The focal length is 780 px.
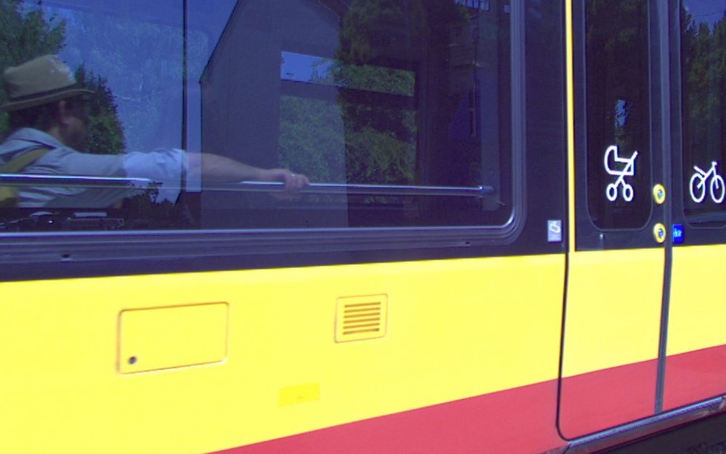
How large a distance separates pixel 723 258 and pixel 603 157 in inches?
43.4

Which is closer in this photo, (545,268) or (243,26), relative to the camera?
(545,268)

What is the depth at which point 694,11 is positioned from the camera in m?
4.08

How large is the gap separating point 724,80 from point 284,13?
8.96ft

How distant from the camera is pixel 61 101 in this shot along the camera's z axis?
2.10 metres

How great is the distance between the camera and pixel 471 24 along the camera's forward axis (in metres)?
2.88

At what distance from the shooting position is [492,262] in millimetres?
2929

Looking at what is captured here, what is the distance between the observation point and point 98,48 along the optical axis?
2.06 m

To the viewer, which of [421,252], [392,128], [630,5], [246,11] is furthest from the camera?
[246,11]

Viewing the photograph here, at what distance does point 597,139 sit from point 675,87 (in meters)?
0.74

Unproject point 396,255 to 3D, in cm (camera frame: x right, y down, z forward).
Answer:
(12, 9, 264)

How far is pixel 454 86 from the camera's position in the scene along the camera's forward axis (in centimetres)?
294

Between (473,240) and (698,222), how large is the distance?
157cm

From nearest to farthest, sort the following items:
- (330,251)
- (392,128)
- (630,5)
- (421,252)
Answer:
(330,251), (421,252), (630,5), (392,128)

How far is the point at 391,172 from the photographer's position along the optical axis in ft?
12.4

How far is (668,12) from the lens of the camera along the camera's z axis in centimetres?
368

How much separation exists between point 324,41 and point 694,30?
206cm

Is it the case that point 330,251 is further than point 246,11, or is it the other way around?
point 246,11

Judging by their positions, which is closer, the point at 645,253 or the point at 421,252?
the point at 421,252

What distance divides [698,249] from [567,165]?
1.08 meters

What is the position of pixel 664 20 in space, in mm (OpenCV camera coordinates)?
(1443, -945, 3643)

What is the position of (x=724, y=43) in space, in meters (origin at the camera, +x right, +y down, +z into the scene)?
(1.89, -0.92, 3.99)

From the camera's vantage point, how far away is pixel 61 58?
2.02m
